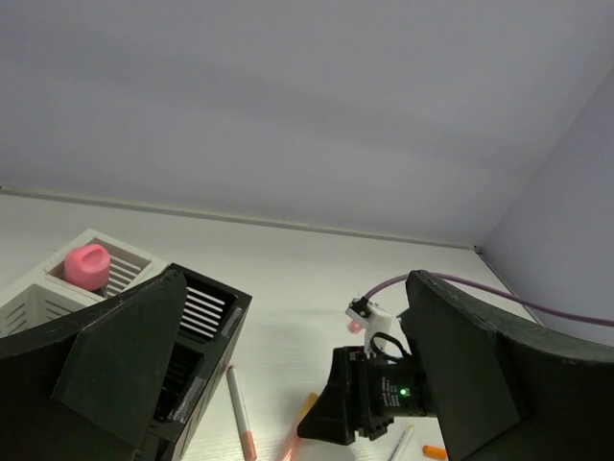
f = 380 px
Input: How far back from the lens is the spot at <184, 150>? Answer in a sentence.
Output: Its depth is about 0.710 m.
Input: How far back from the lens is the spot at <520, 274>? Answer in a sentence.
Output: Its depth is about 0.974 m.
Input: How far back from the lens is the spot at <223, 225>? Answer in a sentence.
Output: Its depth is about 0.761 m.
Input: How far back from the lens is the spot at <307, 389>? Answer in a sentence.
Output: Its depth is about 0.525 m.
